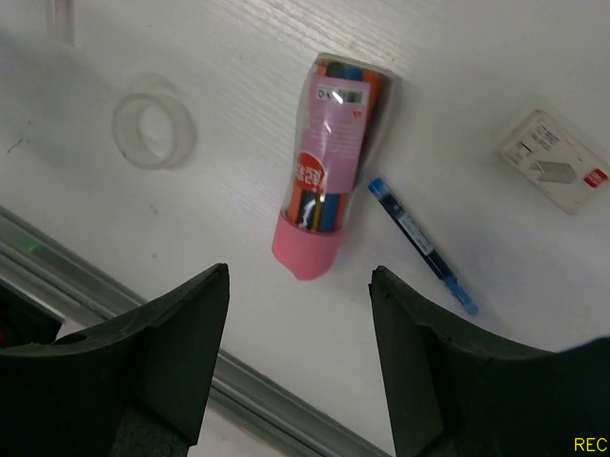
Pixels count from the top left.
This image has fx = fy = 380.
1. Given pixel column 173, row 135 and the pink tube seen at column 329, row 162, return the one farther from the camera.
Pixel column 173, row 135.
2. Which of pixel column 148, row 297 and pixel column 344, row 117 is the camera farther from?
Pixel column 148, row 297.
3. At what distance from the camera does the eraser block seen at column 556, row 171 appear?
211 millimetres.
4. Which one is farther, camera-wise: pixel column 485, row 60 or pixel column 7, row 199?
Pixel column 7, row 199.
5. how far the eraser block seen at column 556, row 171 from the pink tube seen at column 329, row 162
130 millimetres.
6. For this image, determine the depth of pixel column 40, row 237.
326 millimetres.
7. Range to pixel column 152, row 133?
264 millimetres.
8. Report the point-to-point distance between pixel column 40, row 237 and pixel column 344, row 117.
298 millimetres.
